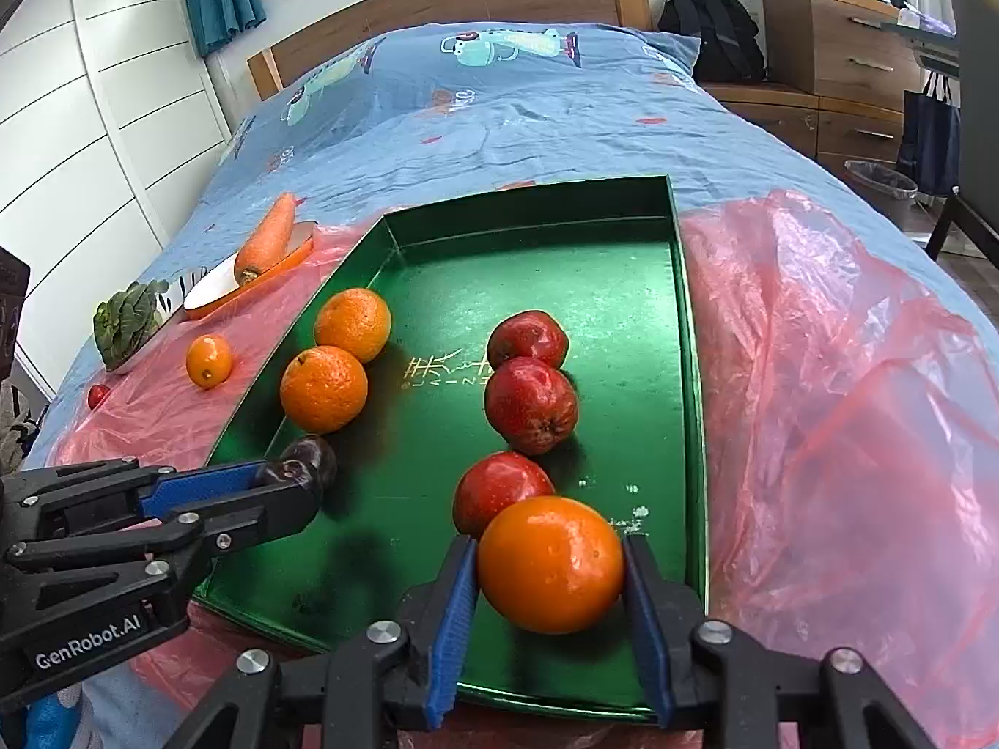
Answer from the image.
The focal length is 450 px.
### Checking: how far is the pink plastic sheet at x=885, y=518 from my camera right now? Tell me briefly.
About 104mm from the camera.

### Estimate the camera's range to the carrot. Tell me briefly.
Somewhere near 351mm.

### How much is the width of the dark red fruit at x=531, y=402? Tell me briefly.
Maybe 35mm.

